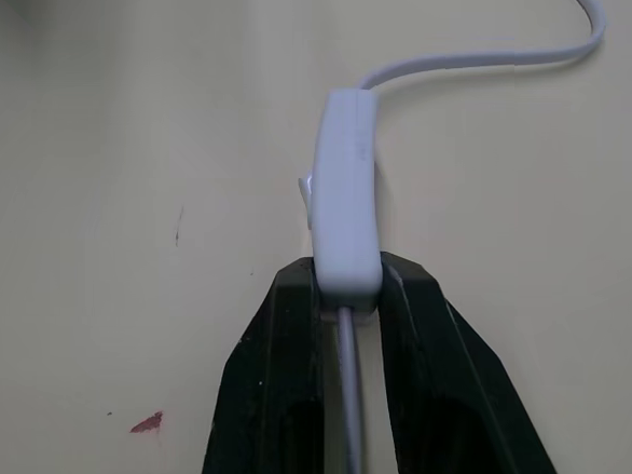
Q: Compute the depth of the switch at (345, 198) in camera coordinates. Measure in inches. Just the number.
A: 3.7
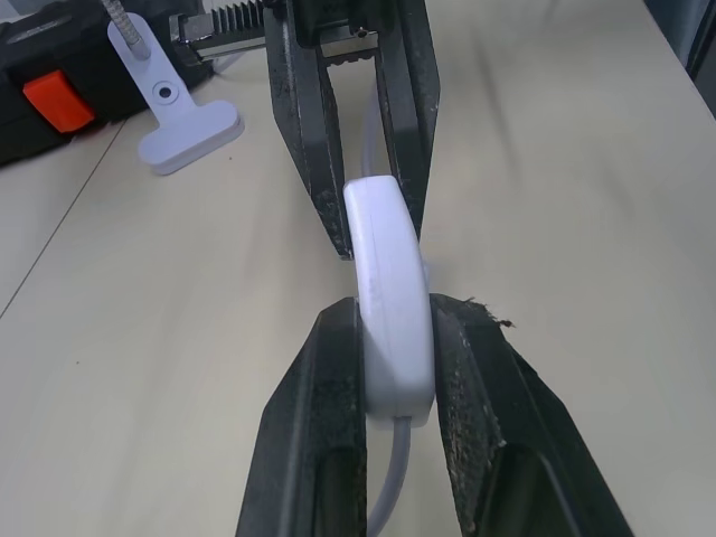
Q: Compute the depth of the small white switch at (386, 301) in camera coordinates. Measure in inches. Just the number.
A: 3.3
